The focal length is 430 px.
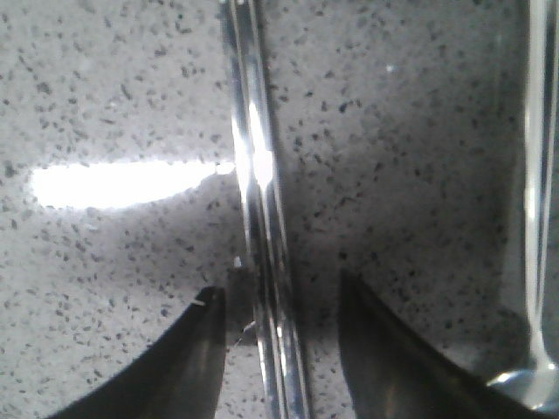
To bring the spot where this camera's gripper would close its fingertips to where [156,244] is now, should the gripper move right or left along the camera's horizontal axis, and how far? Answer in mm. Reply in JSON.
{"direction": "left", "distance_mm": 37}

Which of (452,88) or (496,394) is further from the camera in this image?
(452,88)

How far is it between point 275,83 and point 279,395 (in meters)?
0.094

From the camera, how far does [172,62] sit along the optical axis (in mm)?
108

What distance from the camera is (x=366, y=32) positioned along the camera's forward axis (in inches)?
4.17

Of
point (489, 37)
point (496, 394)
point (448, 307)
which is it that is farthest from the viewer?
point (448, 307)

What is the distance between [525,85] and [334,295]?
0.075 meters

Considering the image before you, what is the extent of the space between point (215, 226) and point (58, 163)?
0.147ft

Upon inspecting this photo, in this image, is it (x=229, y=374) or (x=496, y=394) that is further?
(x=229, y=374)

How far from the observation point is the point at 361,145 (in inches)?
4.47

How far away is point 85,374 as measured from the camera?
134mm

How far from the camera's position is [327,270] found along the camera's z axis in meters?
0.123

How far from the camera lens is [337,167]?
0.378ft

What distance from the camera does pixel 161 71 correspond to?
0.357 feet

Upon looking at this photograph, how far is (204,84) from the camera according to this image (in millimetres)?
110

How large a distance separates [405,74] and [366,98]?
0.43 inches

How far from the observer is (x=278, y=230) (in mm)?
120

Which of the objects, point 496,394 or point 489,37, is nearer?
point 496,394

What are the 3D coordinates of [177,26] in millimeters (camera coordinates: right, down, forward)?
(-24, -42, 106)

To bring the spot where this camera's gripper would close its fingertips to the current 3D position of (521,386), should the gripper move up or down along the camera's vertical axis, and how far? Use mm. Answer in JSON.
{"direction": "down", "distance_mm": 26}

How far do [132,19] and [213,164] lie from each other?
4.0 centimetres

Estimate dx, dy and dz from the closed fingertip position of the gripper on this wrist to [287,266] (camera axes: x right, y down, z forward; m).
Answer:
(0.000, -0.013, 0.006)

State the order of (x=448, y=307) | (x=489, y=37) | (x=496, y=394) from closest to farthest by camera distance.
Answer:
(x=496, y=394)
(x=489, y=37)
(x=448, y=307)

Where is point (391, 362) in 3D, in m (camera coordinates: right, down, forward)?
(0.020, 0.029, 0.076)

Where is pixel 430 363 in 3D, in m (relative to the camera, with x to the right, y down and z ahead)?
(0.027, 0.028, 0.075)

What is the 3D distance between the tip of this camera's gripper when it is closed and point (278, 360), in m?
0.023
